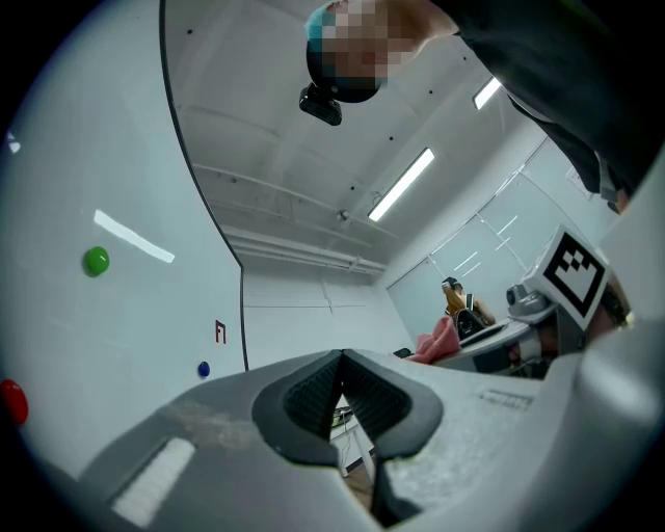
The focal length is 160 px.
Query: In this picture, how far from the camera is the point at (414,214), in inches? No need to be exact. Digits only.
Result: 109
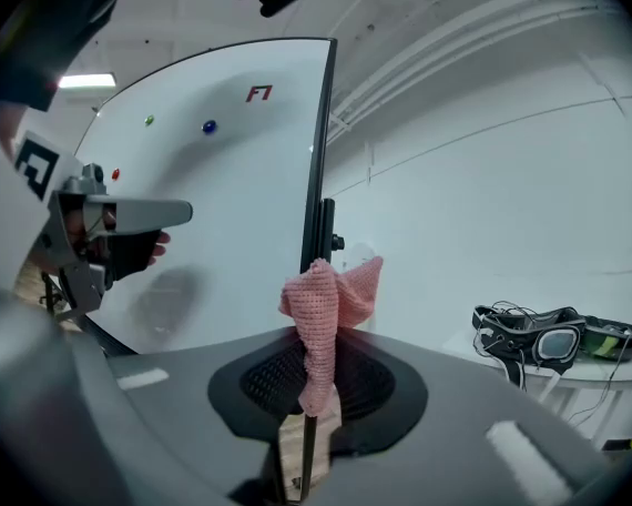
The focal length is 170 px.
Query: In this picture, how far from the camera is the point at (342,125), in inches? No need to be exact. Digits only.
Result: 67
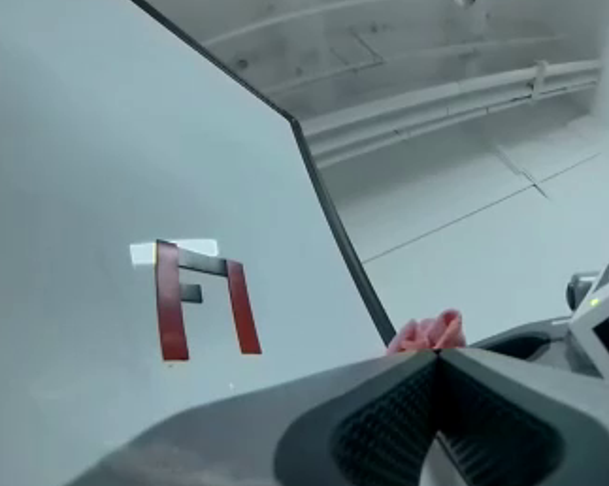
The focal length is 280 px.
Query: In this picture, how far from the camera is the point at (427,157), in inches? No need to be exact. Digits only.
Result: 77
